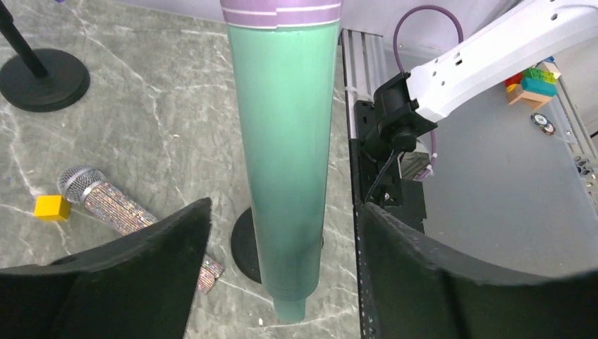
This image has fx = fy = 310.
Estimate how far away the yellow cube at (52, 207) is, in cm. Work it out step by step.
True size ≈ 3.2 cm
Edges: (52, 195), (52, 221)
Size in the image = 221 − 195 = 26 px
Depth = focal length × true size / size in the image = 310 × 3.2 / 26 = 38.2 cm
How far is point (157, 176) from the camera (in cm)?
42.9
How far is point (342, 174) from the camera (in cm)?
49.8
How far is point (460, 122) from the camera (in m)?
0.61
